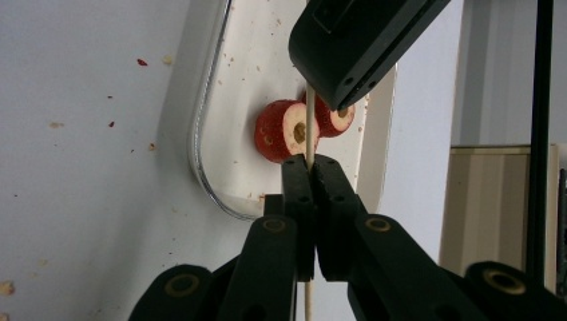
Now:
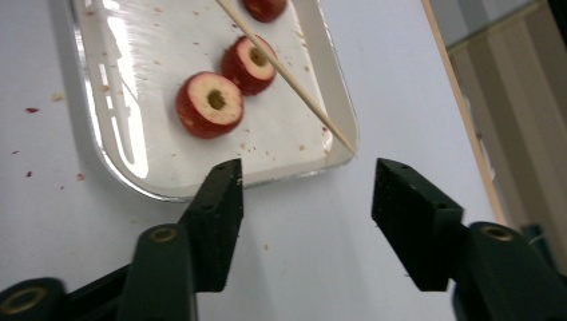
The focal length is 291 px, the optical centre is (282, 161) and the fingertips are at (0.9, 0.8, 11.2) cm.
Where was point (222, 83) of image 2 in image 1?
[310, 120]
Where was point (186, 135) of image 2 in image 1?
[254, 150]
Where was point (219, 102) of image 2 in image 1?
[298, 135]
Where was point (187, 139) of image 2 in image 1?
[255, 154]
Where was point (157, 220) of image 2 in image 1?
[194, 216]
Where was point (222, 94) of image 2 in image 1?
[305, 130]
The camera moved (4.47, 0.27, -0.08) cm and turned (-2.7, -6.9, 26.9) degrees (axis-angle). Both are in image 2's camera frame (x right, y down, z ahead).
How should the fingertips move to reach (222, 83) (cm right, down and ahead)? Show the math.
In image 1: (310, 120)
Lens distortion: small
Without the rotation = (310, 120) rotated by (2.7, 6.9, -26.9) degrees = (320, 89)
Shift in x = 320 − 222 = 98 px
Pixels from centre = 320 − 282 = 38 px
Depth = (focal length × move right − pixels from centre × move ahead) ÷ shift = (291 × 4.47 − 38 × (-0.08)) ÷ 98 = (1300.77 − (-3.04)) ÷ 98 = 1303.81 ÷ 98 = 13.3 cm
Right of the camera = (x − centre x) × depth ÷ focal length = (222 − 282) × 13.3 ÷ 291 = -2.7 cm
Down from the camera = (y − centre y) × depth ÷ focal length = (83 − 161) × 13.3 ÷ 291 = -3.6 cm
From the fingertips = (right, down, depth) − fingertips = (-2.7, -3.6, 13.3) − (0.9, 0.8, 11.2) = (-3.6, -4.4, 2.1) cm
Between the fingers? no
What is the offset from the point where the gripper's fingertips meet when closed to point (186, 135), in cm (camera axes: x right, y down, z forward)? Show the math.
In image 1: (254, 150)
Lens distortion: small
Without the rotation = (254, 150) rotated by (2.7, 6.9, -26.9) degrees = (283, 143)
Shift in x = 283 − 186 = 97 px
Pixels from centre = 283 − 282 = 1 px
Depth = (focal length × move right − pixels from centre × move ahead) ÷ shift = (291 × 4.47 − 1 × (-0.08)) ÷ 97 = (1300.77 − (-0.08)) ÷ 97 = 1300.85 ÷ 97 = 13.4 cm
Right of the camera = (x − centre x) × depth ÷ focal length = (186 − 282) × 13.4 ÷ 291 = -4.4 cm
Down from the camera = (y − centre y) × depth ÷ focal length = (135 − 161) × 13.4 ÷ 291 = -1.2 cm
From the fingertips = (right, down, depth) − fingertips = (-4.4, -1.2, 13.4) − (0.9, 0.8, 11.2) = (-5.3, -2.0, 2.2) cm
Between the fingers? no
